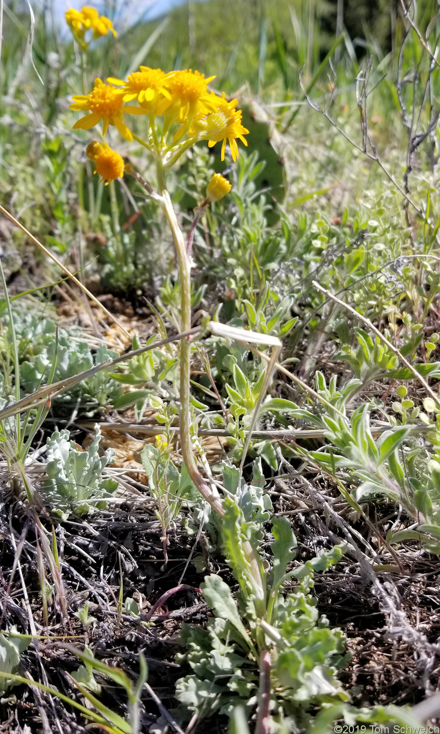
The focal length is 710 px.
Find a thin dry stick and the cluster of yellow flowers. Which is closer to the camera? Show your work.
Thin dry stick: at (253, 433), depth ≈ 29.8 cm
Cluster of yellow flowers: at (166, 104), depth ≈ 23.7 cm
Compare the depths: 23.7 < 29.8
Closer: cluster of yellow flowers
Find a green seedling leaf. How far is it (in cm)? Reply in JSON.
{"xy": [280, 557], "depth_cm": 24.9}
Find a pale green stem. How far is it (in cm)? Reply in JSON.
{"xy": [184, 348], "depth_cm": 23.3}
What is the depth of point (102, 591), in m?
0.27
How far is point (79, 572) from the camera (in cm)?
27.5
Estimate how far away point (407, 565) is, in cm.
26.5
